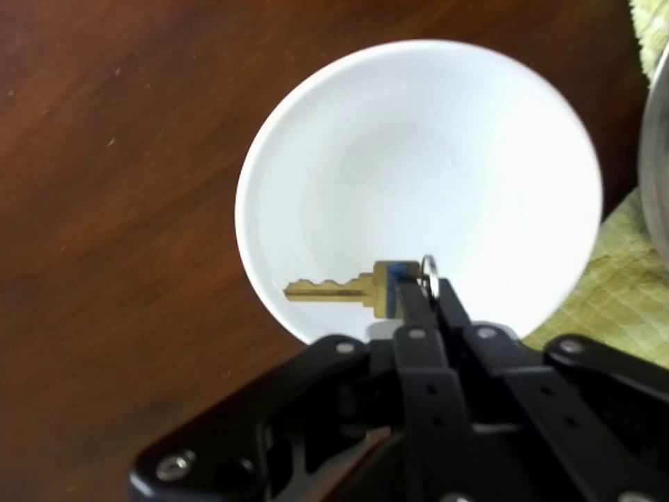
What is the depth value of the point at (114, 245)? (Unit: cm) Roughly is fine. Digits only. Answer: 24
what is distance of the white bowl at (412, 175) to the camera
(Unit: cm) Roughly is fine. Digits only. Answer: 21
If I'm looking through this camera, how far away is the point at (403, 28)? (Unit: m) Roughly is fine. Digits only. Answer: 0.19
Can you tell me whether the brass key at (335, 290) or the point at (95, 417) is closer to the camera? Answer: brass key at (335, 290)
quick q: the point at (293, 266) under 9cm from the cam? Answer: No.
